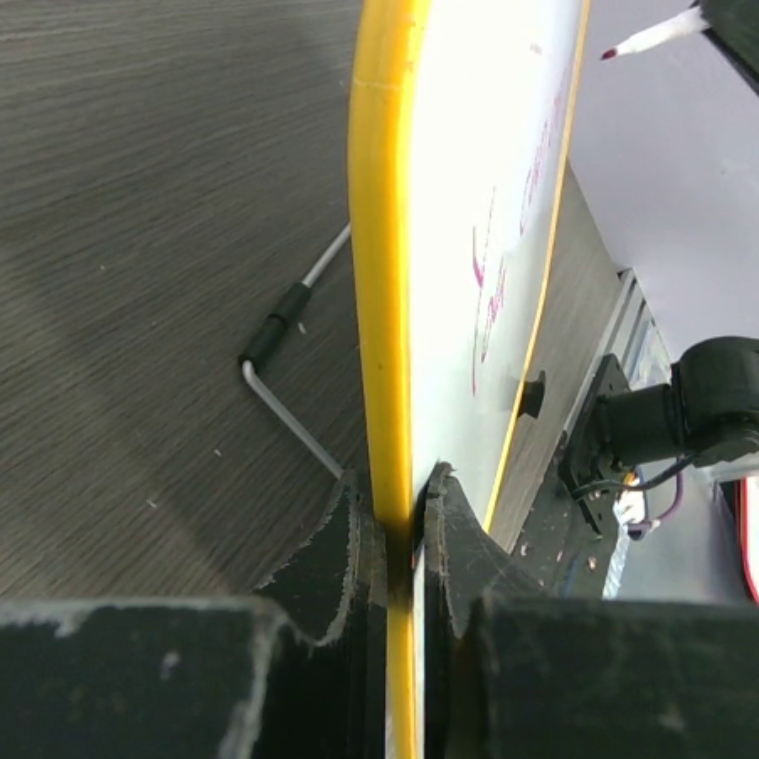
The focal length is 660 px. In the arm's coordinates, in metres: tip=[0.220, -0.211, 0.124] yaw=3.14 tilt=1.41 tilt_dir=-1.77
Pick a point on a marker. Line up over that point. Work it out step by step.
Marker: at (689, 24)
Where the gripper would land: (135, 559)
Gap right in the picture ≈ 0.115 m
Gap up in the picture ≈ 0.226 m
Picture right, in the arm's axes = (cos(yaw), sin(yaw)) = (cos(3.14), sin(3.14)) = (-1.000, 0.002)
Picture up, in the arm's axes = (-sin(yaw), cos(yaw)) = (-0.002, -1.000)
Move = gap right × picture right + gap up × picture up = 0.115 × (-1.000, 0.002) + 0.226 × (-0.002, -1.000) = (-0.115, -0.226) m
Goal = tip + move = (0.220, -0.211) + (-0.115, -0.226) = (0.105, -0.437) m
Length of the move = √((-0.115)² + (-0.226)²) = 0.254 m
Lined up before moving (within 0.02 m)? 0.254 ≥ 0.02, so no
